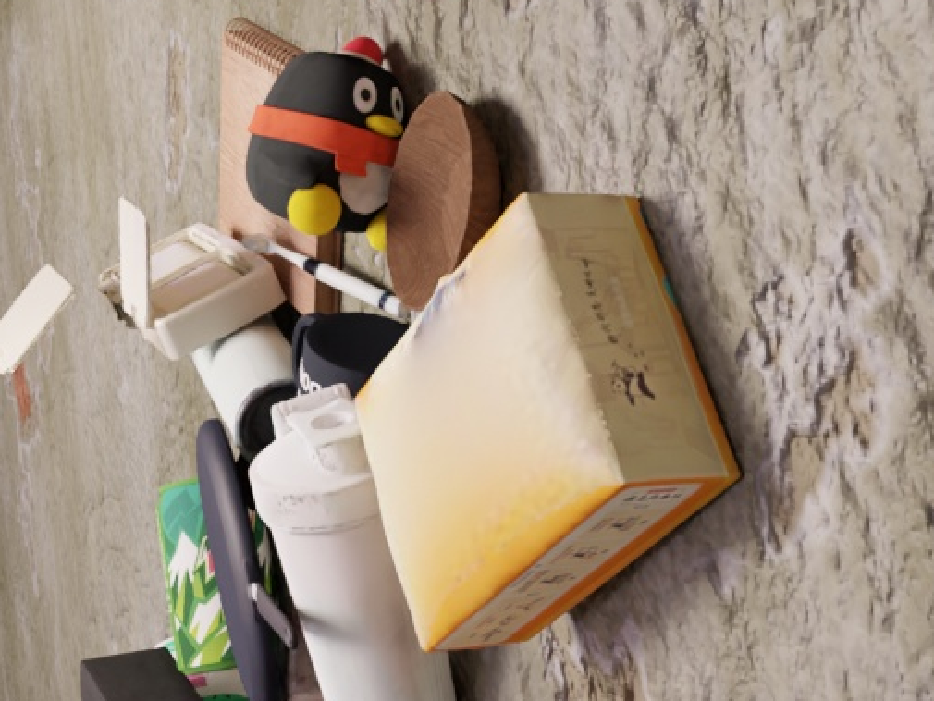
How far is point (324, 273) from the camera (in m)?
1.077
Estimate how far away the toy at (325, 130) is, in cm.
98.4
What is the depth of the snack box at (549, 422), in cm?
79.0
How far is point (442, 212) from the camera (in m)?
0.885
